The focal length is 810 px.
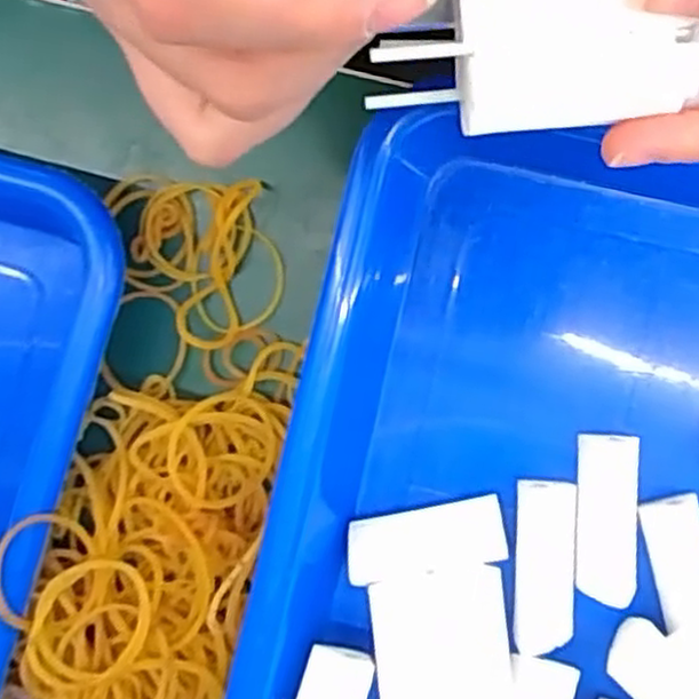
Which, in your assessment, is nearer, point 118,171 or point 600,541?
point 600,541

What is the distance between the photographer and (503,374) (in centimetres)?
24.9

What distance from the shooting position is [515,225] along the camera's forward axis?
0.24 metres

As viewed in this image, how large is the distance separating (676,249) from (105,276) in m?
0.17

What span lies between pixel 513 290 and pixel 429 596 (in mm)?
93

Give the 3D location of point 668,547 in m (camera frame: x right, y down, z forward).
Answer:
(0.093, 0.058, 0.231)

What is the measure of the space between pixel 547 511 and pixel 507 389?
0.04 metres

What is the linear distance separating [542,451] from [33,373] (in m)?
0.17

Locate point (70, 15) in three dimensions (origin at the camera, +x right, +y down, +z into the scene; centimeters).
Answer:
(-9.3, -11.4, 28.3)

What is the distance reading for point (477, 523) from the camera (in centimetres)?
24.7

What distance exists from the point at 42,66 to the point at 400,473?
180 mm

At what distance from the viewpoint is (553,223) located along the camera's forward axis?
0.24 m

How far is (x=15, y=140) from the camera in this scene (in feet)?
0.94

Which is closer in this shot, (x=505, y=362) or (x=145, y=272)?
(x=505, y=362)

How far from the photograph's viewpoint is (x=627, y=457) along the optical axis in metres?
0.23

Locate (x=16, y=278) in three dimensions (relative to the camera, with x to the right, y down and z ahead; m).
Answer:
(-0.103, -0.025, 0.283)

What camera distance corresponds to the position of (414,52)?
14.7cm

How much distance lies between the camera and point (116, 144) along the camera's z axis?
28.2cm

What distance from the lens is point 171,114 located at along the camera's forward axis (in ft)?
0.58

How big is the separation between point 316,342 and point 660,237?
10.9 centimetres

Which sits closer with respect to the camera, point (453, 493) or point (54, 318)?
point (453, 493)
